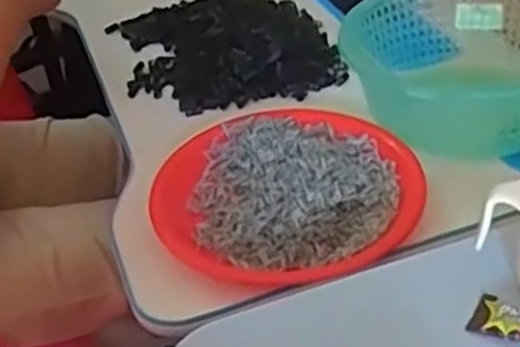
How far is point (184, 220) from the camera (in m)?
0.67
